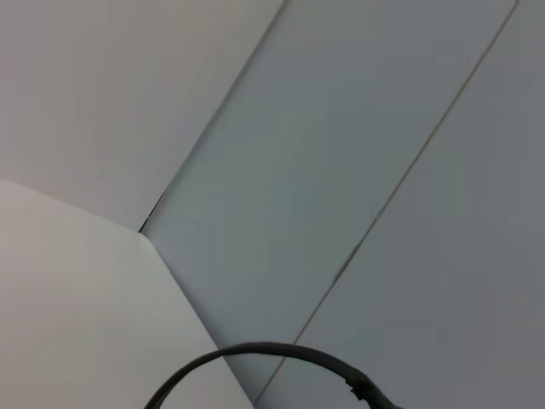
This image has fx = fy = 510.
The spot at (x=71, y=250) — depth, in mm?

It's roughly 612 mm from the lens.

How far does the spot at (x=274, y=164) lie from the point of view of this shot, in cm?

Depth: 66.4 cm.

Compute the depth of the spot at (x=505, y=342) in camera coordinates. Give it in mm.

The camera is 396 mm from the spot at (x=505, y=342).

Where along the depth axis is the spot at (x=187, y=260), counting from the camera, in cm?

Maybe 72.4 cm.

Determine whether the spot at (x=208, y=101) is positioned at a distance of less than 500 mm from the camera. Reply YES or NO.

NO.

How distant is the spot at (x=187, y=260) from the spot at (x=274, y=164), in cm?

Around 18.8 cm.

